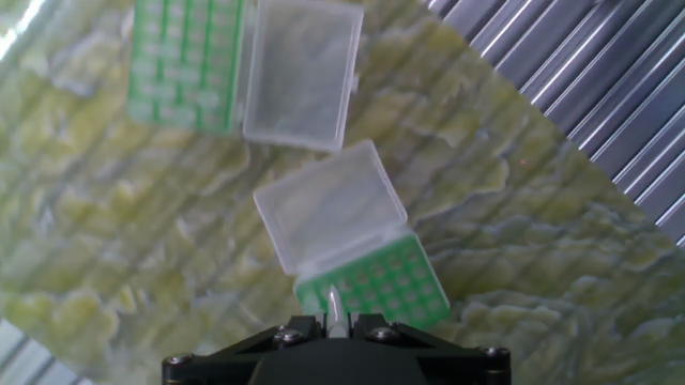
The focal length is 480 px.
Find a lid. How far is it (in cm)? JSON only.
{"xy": [329, 208], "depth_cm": 56.7}
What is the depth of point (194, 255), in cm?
57.3
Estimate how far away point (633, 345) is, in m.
0.62
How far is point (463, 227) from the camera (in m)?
0.58
